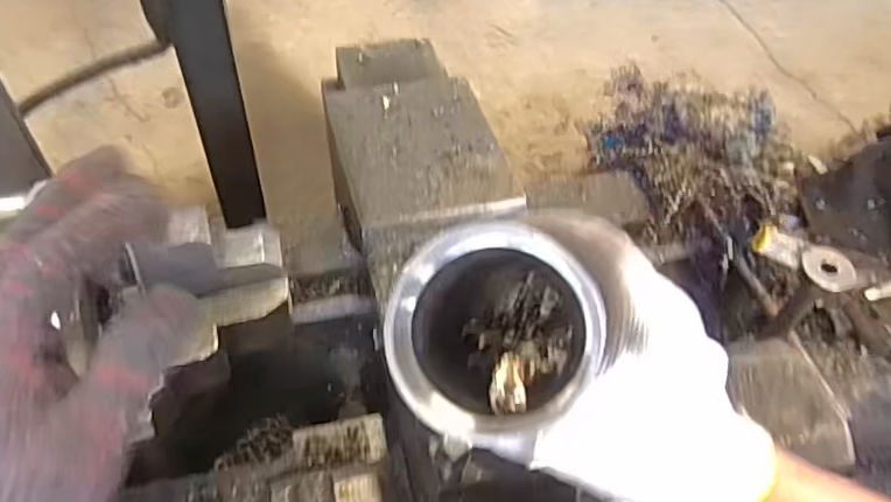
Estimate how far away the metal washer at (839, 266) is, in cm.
60.4
